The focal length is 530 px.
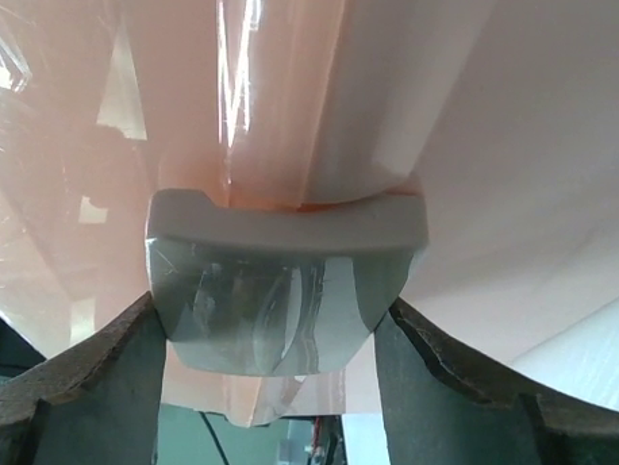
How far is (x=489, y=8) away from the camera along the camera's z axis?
86mm

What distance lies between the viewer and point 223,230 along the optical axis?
0.099 metres

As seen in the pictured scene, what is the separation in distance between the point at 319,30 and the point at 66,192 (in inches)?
3.02

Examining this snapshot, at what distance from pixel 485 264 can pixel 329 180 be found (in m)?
0.066

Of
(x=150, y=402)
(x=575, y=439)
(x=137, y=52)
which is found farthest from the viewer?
(x=150, y=402)

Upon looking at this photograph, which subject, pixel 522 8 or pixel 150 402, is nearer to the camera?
pixel 522 8

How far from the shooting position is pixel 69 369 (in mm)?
87

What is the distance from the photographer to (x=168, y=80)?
9.6 cm

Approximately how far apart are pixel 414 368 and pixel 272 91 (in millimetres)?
59

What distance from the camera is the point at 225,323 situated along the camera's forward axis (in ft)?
0.398

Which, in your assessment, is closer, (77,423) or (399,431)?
(77,423)

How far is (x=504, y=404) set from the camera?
0.239 ft

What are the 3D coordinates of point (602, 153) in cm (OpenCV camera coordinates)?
(6.2, -1.7, 11.5)

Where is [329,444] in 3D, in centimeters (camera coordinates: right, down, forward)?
(2.5, 27.9, 68.6)

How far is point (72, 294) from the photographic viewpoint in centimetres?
16.4

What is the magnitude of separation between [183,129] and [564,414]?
8.1 centimetres

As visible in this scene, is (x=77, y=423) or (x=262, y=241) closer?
(x=77, y=423)

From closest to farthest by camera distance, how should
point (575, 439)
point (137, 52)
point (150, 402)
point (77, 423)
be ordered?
point (575, 439), point (77, 423), point (137, 52), point (150, 402)

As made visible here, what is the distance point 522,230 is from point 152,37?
3.94 inches

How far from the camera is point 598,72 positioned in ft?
0.320

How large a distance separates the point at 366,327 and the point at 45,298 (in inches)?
4.31

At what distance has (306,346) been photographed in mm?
132

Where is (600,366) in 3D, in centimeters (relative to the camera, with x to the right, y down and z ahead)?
(10.1, 4.7, 18.6)
